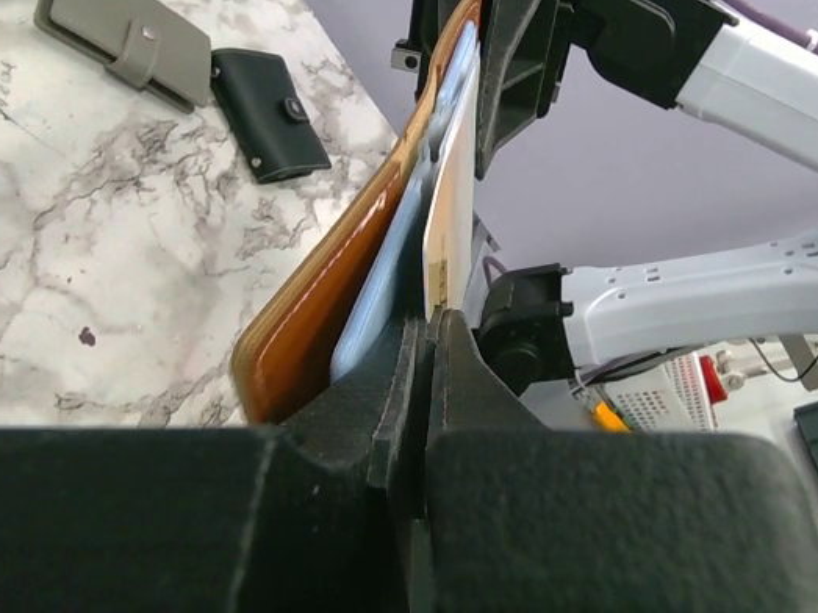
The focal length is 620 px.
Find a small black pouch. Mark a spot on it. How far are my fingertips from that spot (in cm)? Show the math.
Where the fingertips would meet: at (431, 323), depth ≈ 14.9 cm
Small black pouch: at (260, 103), depth ≈ 46.4 cm
Ahead = object depth − fingertip depth = 46.4 − 14.9 = 31.5 cm
Right of the fingertips ≈ -14.4 cm
Down from the fingertips ≈ -12.6 cm
Total distance = √(ahead² + right² + down²) = √(31.5² + (-14.4)² + (-12.6)²) = 36.9 cm
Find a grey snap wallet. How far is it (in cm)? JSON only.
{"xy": [89, 7], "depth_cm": 36.1}
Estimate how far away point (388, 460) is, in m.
0.070
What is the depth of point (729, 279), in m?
0.410
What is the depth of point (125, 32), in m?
0.377
